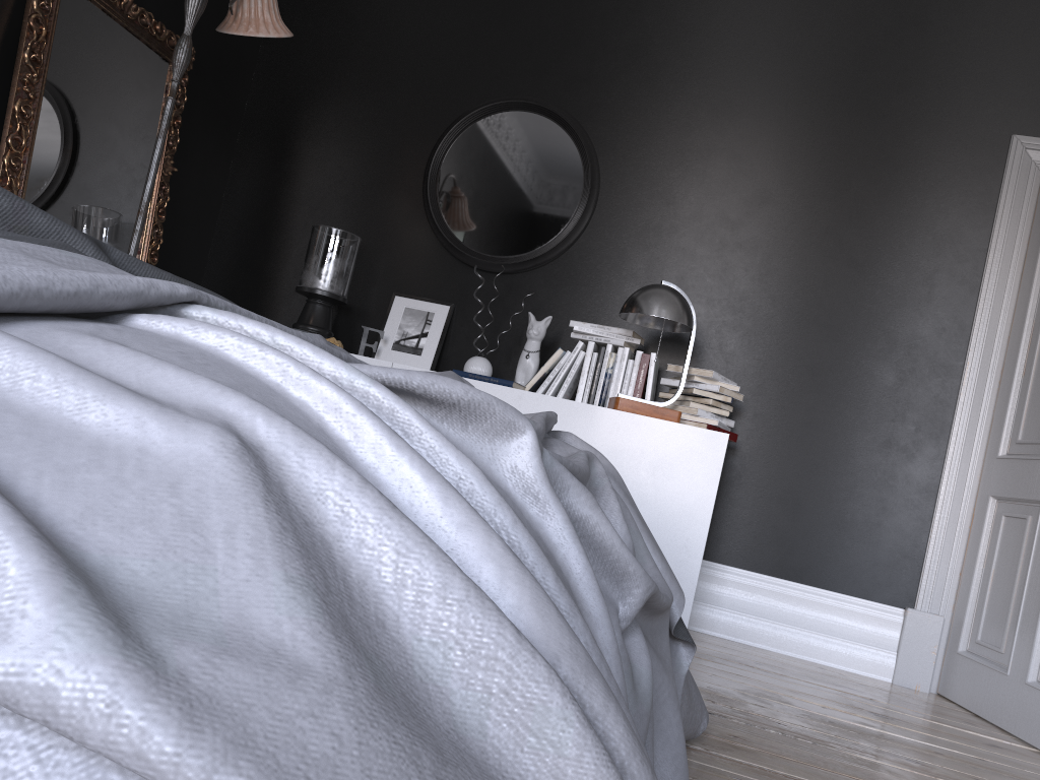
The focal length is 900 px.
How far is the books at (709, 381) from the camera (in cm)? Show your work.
Opposite edges: (671, 373), (740, 388)
Real size: about 32.0 cm
Size in pixels = sqrt((740 - 671)^2 + (388 - 373)^2) = 71 px
Distance = focal length * real size / size in pixels = 900 * 32.0 / 71 = 405.6 cm
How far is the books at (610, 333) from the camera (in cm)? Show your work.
Opposite edges: (572, 329), (642, 341)
Real size: about 33.1 cm
Size in pixels = sqrt((642 - 572)^2 + (341 - 329)^2) = 71 px
Distance = focal length * real size / size in pixels = 900 * 33.1 / 71 = 419.6 cm
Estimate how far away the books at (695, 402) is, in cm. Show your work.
Opposite edges: (659, 393), (732, 410)
Real size: about 34.0 cm
Size in pixels = sqrt((732 - 659)^2 + (410 - 393)^2) = 75 px
Distance = focal length * real size / size in pixels = 900 * 34.0 / 75 = 408.0 cm
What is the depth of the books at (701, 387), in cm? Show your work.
Opposite edges: (661, 377), (743, 397)
Real size: about 38.1 cm
Size in pixels = sqrt((743 - 661)^2 + (397 - 377)^2) = 84 px
Distance = focal length * real size / size in pixels = 900 * 38.1 / 84 = 408.2 cm
